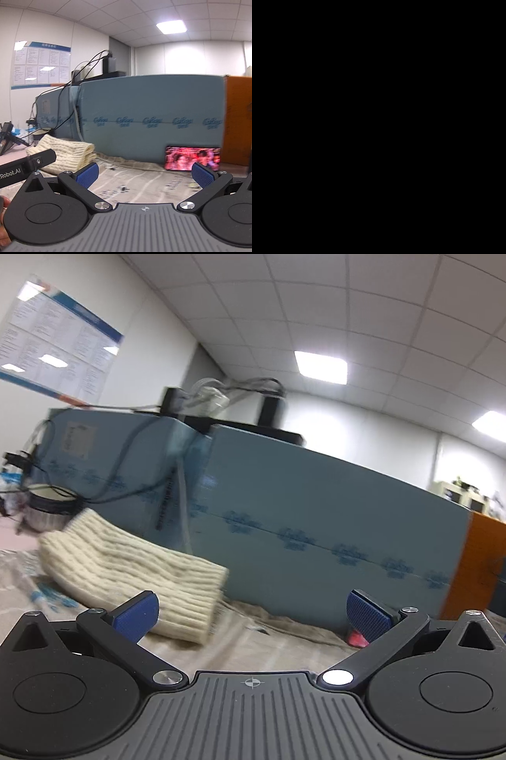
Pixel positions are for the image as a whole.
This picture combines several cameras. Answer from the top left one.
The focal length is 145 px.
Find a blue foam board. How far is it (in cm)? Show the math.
Position in the image: (153, 116)
Edges: (151, 75), (151, 162)
Size in pixels = 162 - 75 = 87 px
Actual size ~ 26.0 cm
Depth = focal length * actual size / size in pixels = 145 * 26.0 / 87 = 43.3 cm
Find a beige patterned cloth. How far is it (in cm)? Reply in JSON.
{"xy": [141, 186], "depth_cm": 31.8}
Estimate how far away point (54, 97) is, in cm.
57.0
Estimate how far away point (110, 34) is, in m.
3.04
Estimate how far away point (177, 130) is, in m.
0.41
